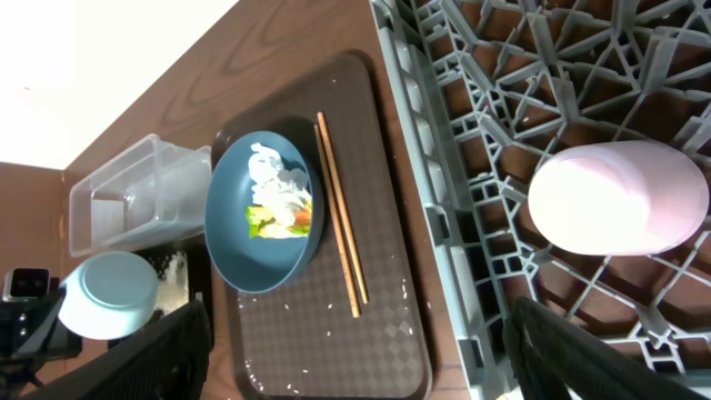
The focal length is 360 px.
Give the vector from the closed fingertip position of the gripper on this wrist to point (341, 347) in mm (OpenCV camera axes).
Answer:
(-12, 136, 317)

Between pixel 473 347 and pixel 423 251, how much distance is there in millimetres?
126

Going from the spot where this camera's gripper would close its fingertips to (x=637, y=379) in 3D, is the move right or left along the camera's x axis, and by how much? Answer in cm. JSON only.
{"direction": "right", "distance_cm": 4.8}

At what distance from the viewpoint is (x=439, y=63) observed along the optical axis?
0.361 metres

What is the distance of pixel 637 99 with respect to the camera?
268 millimetres

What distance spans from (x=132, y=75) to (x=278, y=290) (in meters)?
0.539

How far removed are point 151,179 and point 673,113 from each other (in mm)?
742

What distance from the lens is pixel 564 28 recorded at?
0.981 ft

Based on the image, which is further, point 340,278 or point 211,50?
point 211,50

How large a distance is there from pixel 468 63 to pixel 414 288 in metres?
0.218

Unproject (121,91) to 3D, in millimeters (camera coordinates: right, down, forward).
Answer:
(-476, -220, 737)

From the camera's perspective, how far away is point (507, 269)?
0.310 m

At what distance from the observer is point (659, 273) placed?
26.0 centimetres

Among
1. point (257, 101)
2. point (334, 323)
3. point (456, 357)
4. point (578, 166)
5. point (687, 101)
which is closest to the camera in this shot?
point (578, 166)

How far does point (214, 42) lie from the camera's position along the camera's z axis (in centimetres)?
61.6

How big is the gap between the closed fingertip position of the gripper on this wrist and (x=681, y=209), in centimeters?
20.1

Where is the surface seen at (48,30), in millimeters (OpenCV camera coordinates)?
(-483, -266, 568)

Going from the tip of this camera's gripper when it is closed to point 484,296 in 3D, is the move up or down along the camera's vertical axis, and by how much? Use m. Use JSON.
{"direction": "down", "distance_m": 0.049}

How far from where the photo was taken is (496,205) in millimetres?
325

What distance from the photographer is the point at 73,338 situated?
46.5 centimetres

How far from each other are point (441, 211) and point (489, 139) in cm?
9.8

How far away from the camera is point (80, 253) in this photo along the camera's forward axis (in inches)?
24.70

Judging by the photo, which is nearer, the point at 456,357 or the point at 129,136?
the point at 456,357

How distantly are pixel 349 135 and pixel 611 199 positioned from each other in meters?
0.301

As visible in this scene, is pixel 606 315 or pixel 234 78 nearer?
pixel 606 315

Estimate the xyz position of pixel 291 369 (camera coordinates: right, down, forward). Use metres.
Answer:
(-0.076, 0.216, 0.452)

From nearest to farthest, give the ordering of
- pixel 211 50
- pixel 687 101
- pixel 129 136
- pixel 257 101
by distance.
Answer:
1. pixel 687 101
2. pixel 257 101
3. pixel 211 50
4. pixel 129 136
